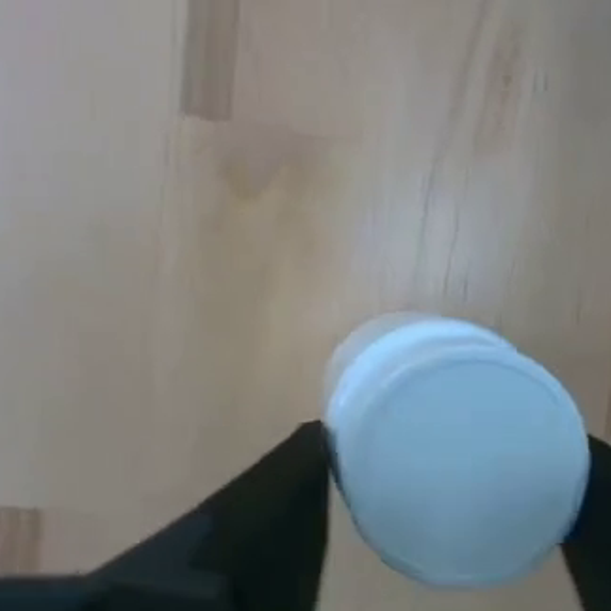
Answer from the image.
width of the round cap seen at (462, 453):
3.5 centimeters.
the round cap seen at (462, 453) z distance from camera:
8.7 centimeters.
